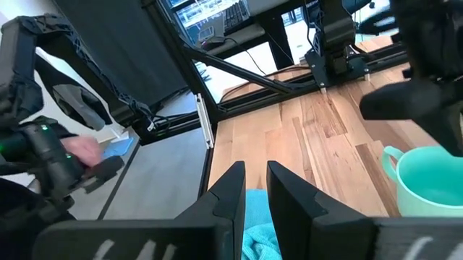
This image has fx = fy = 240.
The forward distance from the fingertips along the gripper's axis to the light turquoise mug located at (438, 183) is 18 centimetres.
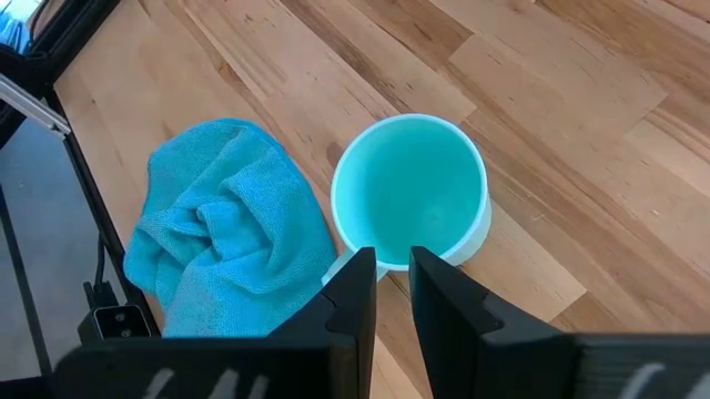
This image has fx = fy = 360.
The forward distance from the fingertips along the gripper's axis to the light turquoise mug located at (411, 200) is 16 centimetres.
